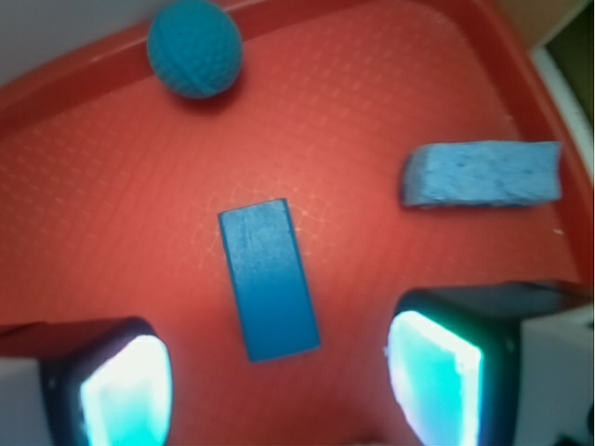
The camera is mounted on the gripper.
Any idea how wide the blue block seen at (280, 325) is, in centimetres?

2.7 centimetres wide.

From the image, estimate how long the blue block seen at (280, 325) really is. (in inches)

About 2.3 inches.

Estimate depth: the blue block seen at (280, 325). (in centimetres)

The depth is 11.7 centimetres.

